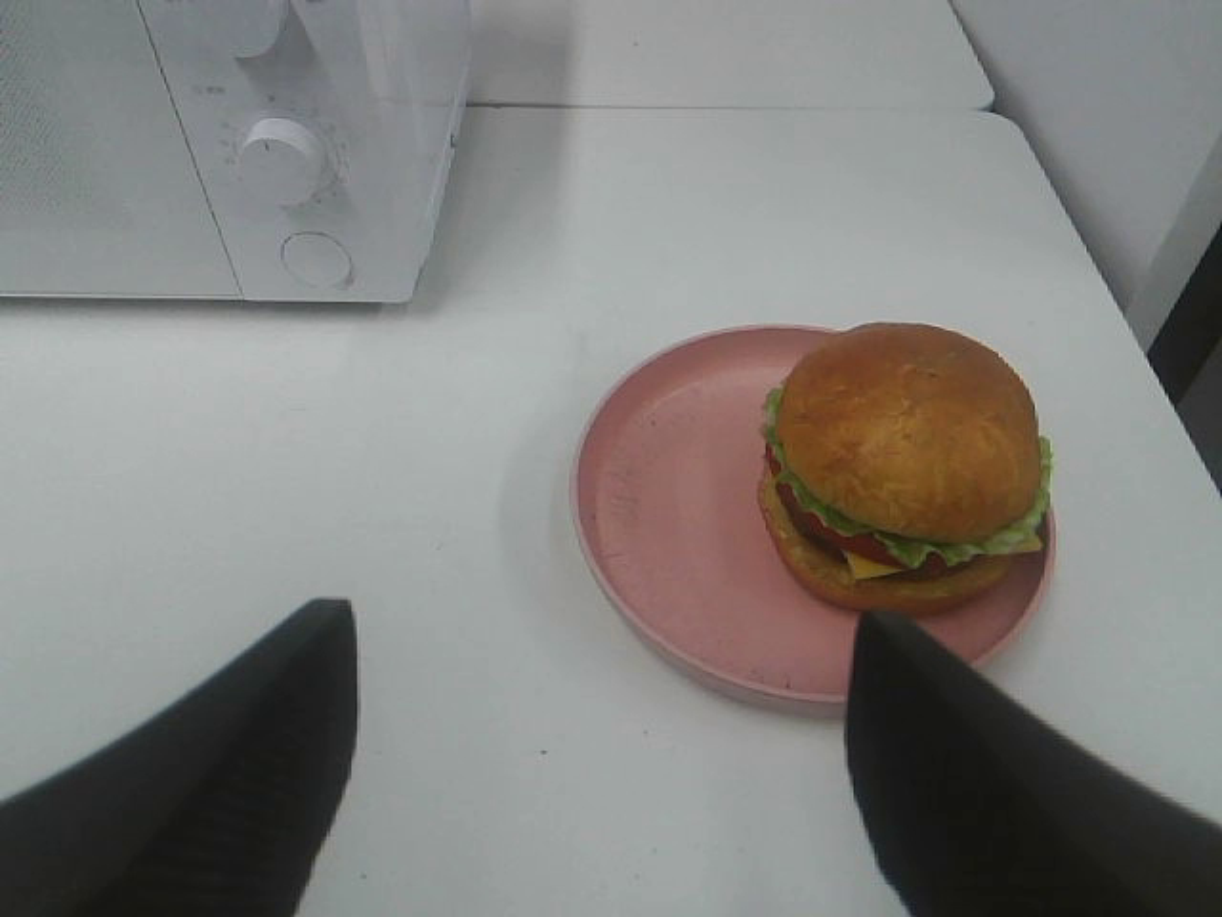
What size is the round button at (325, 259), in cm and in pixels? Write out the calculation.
Actual size ≈ 3.5 cm
Edges: (283, 259), (350, 259)
Apparent size = 350 - 283 = 67 px
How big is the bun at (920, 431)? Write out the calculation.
Actual size ≈ 9.6 cm
Edges: (784, 397), (1039, 461)
Apparent size = √((1039 - 784)² + (461 - 397)²) = 263 px
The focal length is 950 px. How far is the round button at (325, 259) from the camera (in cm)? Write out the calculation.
Distance from the camera = focal length × actual size / apparent size = 950 × 3.5 / 67 = 49.6 cm
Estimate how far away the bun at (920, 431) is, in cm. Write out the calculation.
Distance from the camera = focal length × actual size / apparent size = 950 × 9.6 / 263 = 34.7 cm
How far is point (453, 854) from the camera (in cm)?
33.9
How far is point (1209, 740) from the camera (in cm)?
36.7
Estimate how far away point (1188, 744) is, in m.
0.367
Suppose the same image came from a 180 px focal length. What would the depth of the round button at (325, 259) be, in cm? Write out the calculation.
Distance from the camera = focal length × actual size / apparent size = 180 × 3.5 / 67 = 9.4 cm
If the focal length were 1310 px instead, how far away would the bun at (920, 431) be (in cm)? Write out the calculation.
Distance from the camera = focal length × actual size / apparent size = 1310 × 9.6 / 263 = 47.8 cm
